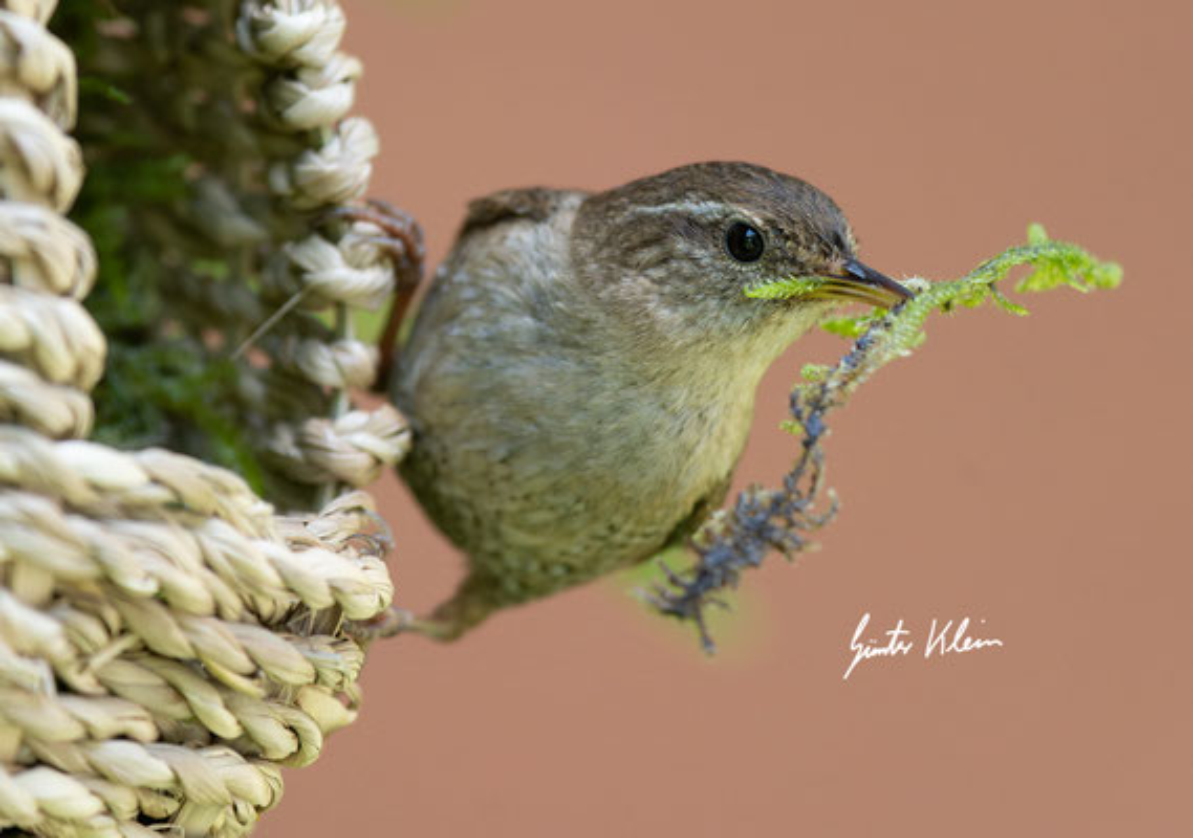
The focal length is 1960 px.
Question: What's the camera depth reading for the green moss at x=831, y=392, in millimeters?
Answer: 173 millimetres.

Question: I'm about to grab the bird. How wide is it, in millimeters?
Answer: It measures about 38 millimetres.

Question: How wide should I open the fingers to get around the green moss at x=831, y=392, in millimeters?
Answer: Maybe 13 millimetres.

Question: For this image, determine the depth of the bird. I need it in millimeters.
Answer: I'd say 198 millimetres.

